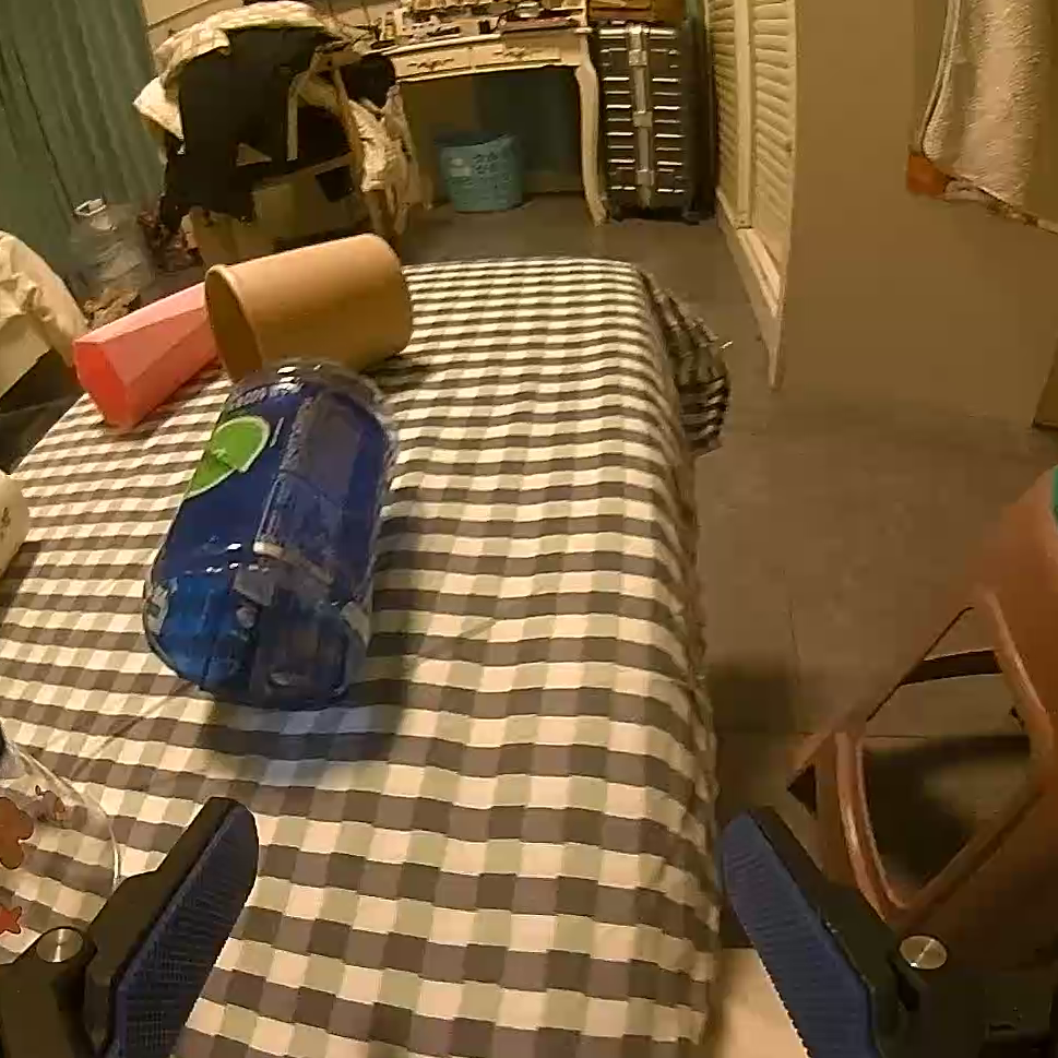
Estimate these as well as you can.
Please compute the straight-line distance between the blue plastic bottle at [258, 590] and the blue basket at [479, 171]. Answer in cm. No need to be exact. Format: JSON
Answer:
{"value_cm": 242}
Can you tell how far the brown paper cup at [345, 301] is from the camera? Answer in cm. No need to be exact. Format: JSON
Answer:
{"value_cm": 29}
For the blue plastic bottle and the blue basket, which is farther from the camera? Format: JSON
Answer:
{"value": "blue basket"}
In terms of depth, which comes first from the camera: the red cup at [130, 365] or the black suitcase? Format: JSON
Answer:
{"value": "red cup"}
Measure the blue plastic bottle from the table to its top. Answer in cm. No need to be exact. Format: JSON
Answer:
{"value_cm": 6}
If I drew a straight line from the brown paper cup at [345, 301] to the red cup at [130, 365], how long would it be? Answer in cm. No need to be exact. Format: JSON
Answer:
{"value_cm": 14}
